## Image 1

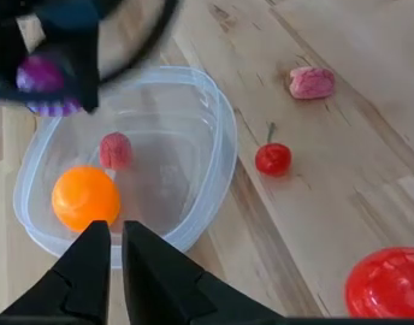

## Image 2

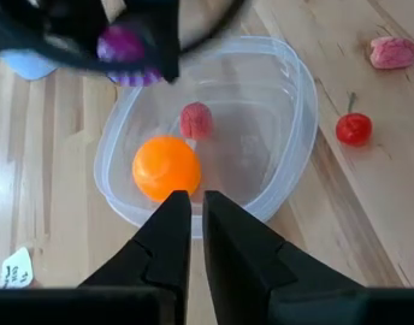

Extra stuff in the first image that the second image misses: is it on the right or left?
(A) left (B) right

B

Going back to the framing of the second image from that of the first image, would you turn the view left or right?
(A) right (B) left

B

